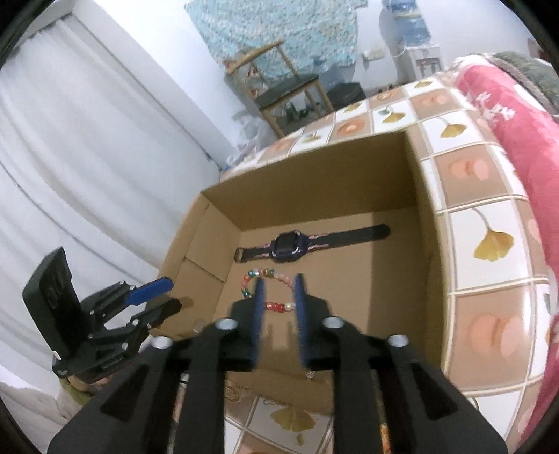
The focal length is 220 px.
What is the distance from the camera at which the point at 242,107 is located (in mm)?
1679

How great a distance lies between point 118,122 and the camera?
3.221ft

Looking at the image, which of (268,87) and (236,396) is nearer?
(236,396)

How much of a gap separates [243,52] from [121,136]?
1.086m

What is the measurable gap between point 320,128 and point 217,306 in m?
0.442

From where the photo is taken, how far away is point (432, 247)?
0.129m

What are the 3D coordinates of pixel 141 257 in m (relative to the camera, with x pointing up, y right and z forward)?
(-0.161, -0.825, 1.115)

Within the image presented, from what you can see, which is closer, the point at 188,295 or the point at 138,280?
the point at 188,295

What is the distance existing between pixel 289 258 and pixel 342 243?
0.238 ft

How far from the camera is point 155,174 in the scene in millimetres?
1229

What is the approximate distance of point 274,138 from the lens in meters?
1.481

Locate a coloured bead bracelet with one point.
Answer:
[276, 306]

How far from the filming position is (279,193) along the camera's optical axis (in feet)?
0.922

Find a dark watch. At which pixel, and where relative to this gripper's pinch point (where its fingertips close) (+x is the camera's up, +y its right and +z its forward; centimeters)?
(290, 246), offset (1.6, 1.6, 15.5)

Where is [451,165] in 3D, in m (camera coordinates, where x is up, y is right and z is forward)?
(0.087, 0.232, 0.207)

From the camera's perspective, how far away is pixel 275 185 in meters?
0.269

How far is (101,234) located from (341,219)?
4.109 ft

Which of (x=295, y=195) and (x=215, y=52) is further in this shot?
(x=215, y=52)

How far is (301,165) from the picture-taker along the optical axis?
231mm
